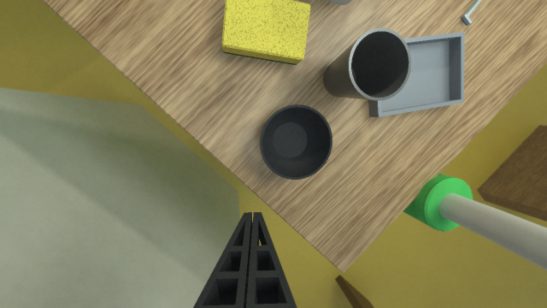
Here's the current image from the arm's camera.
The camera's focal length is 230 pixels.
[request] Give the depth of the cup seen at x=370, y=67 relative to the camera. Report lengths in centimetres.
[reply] 29.1cm.
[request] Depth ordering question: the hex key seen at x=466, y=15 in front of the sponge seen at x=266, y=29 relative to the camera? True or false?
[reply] false
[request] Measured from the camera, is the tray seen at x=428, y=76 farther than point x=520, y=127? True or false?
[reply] false
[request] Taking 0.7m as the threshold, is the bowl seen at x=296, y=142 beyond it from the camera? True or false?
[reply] false
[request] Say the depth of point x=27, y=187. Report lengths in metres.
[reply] About 0.322m.
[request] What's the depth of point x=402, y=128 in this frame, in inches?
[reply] It's roughly 13.9in from the lens.
